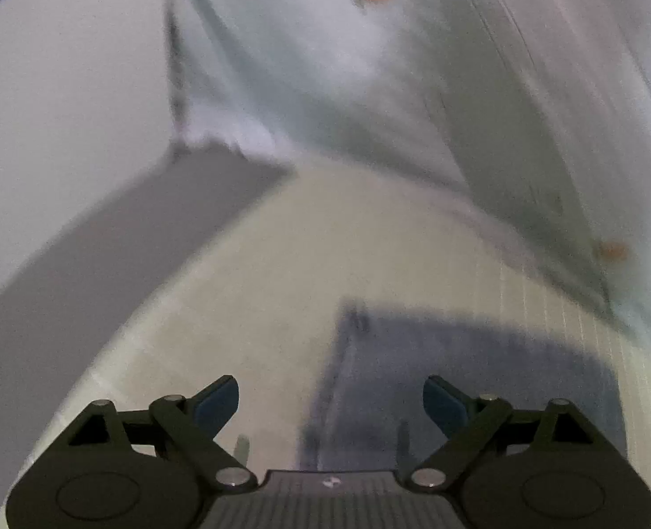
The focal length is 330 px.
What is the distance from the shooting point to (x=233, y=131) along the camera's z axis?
1.626 feet

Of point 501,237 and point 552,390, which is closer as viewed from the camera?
point 552,390

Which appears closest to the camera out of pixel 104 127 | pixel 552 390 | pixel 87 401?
pixel 87 401

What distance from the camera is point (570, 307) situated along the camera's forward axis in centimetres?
39.1

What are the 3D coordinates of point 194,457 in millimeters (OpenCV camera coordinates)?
(-30, 43, 62)

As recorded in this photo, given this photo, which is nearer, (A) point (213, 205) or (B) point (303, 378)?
(B) point (303, 378)

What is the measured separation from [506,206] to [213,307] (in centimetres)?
39.1

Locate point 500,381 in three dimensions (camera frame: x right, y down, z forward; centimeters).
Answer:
(17.3, 11.1, 27.8)

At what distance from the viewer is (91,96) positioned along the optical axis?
0.283 metres

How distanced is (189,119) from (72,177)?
0.238 metres

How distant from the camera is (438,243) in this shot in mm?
410

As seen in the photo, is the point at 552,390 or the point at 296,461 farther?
the point at 552,390

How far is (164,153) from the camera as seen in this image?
0.430m

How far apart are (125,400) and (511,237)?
503 mm

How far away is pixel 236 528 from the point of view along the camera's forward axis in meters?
0.040

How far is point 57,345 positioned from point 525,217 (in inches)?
22.23

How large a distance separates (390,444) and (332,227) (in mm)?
249

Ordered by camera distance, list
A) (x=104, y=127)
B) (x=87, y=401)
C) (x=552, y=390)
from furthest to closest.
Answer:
1. (x=104, y=127)
2. (x=552, y=390)
3. (x=87, y=401)

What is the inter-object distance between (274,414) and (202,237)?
20.4cm

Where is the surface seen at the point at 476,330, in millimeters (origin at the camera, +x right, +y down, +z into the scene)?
(161, 68, 322)

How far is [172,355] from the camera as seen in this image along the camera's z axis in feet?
0.791

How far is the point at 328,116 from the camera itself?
436 mm

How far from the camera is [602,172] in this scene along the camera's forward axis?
28.6 centimetres
